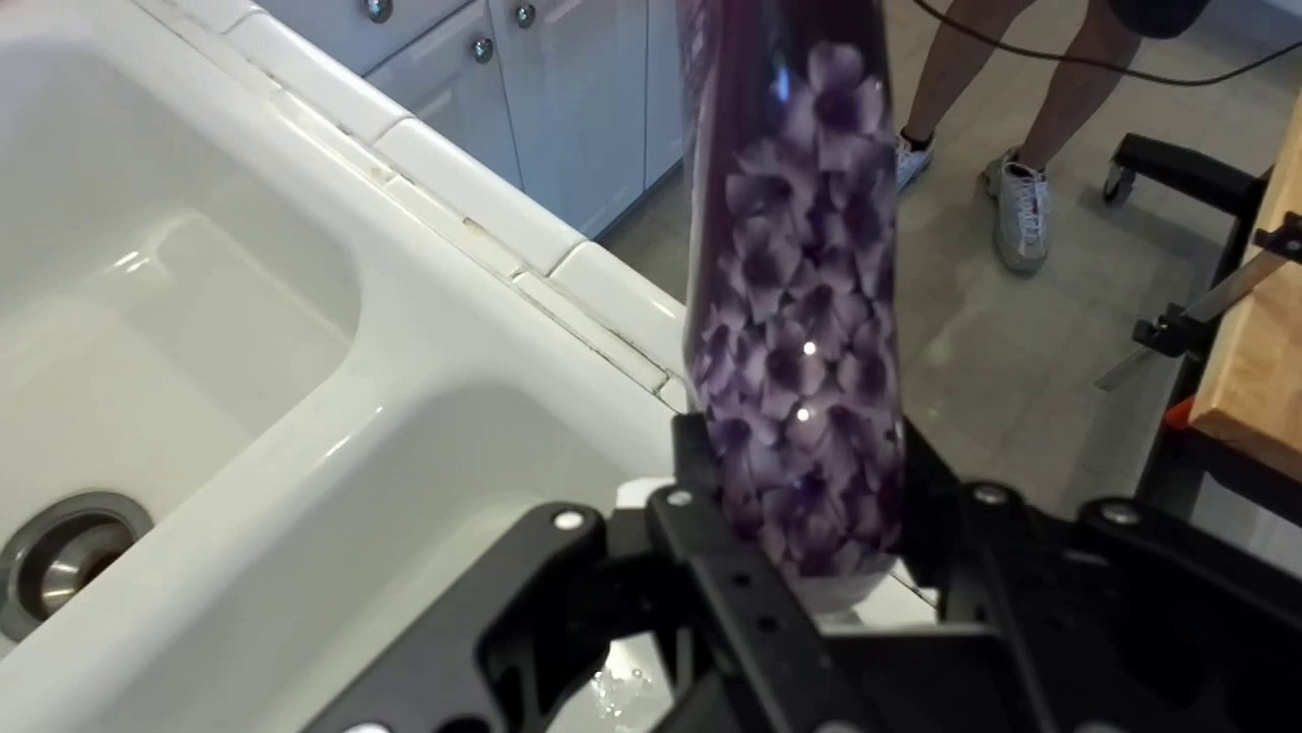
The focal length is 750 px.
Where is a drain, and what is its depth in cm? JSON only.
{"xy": [78, 536], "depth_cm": 56.0}
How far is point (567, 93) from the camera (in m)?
1.231
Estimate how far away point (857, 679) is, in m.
0.088
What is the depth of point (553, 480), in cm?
50.0
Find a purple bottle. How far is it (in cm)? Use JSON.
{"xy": [793, 368], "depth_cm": 14.3}
